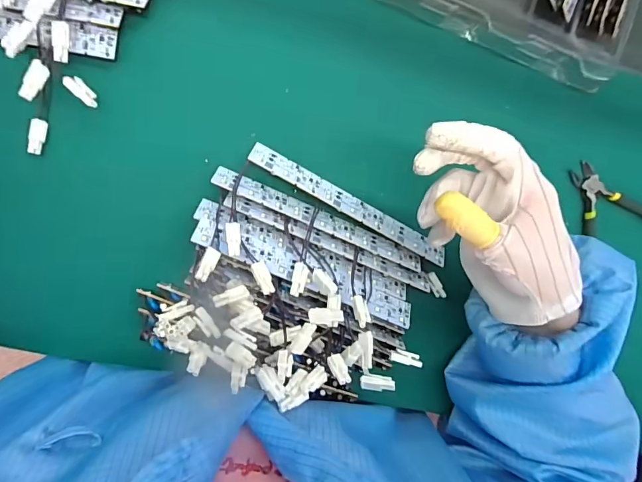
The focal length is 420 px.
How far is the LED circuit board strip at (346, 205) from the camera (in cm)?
36.3
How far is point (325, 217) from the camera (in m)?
0.357
